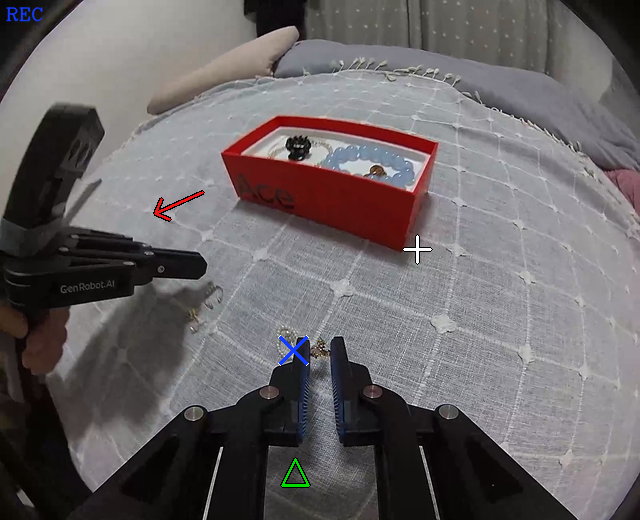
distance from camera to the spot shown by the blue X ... 15.1cm
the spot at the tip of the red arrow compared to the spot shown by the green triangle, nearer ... the spot shown by the green triangle
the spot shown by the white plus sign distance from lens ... 18.4cm
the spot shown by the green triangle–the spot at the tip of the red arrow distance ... 31.7cm
